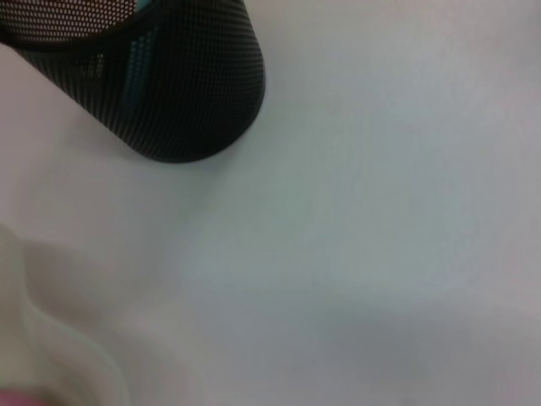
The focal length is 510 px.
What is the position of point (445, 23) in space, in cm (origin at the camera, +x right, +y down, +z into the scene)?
(8.0, -8.1, 23.2)

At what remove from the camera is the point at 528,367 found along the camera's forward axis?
194 millimetres

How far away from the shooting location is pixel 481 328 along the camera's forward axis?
200mm

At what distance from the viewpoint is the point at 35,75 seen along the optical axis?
26.2 centimetres

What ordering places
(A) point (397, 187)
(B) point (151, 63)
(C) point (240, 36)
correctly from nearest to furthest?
(B) point (151, 63) → (C) point (240, 36) → (A) point (397, 187)

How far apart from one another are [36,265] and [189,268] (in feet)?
0.238

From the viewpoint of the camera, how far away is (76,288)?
0.232 meters

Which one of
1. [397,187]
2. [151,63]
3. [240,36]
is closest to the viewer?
[151,63]

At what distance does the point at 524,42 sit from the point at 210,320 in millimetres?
180

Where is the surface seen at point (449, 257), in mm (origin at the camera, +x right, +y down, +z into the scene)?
(74, 21, 208)

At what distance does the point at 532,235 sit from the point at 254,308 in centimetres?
11.5

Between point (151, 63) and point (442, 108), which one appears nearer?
point (151, 63)

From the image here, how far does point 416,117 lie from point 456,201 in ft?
0.132

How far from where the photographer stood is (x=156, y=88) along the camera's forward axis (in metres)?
0.175

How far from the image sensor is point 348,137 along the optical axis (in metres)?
0.227

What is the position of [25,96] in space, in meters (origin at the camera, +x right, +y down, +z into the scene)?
(-0.119, -0.055, 0.260)

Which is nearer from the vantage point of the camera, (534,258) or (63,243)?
(534,258)

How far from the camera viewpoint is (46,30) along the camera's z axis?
146mm

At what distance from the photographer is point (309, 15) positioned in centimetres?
24.4

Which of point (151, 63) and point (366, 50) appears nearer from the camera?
point (151, 63)

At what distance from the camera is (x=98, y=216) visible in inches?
9.38

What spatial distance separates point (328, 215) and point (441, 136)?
5.8 cm

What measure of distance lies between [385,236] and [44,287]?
15.3 cm
